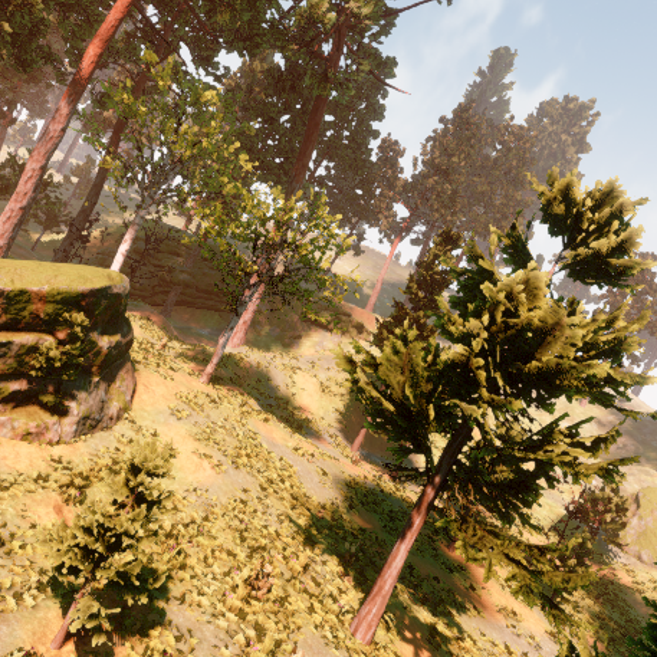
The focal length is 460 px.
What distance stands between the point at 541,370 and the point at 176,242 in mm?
40064

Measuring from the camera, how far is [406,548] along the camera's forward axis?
1254 centimetres

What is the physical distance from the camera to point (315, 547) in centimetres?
1564

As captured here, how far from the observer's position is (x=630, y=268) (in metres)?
11.5

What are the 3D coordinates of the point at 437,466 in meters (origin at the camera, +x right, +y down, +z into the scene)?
(2.96, 3.70, 12.79)

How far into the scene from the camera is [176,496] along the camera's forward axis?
1400cm

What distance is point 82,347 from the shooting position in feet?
44.1

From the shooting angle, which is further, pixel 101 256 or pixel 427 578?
pixel 101 256

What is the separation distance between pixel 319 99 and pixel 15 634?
3476 centimetres

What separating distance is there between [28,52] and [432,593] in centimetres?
3352

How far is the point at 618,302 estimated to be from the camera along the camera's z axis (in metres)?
66.5

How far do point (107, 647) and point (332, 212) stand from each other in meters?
58.4

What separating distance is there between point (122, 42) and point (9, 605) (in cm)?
4124

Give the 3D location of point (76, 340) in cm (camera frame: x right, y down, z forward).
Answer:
(-752, 31, 1366)

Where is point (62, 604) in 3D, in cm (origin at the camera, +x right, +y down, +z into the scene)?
(-488, 503, 868)

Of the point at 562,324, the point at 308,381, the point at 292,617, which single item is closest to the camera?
the point at 562,324

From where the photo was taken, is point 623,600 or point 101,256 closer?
point 623,600

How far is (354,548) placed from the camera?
15733mm

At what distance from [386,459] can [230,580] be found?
2324 centimetres

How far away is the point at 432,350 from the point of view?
11.5 m

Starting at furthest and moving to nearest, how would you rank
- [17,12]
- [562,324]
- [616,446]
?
1. [616,446]
2. [17,12]
3. [562,324]

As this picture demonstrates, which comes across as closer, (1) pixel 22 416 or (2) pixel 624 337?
(2) pixel 624 337

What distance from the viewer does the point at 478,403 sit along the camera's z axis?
1078 cm
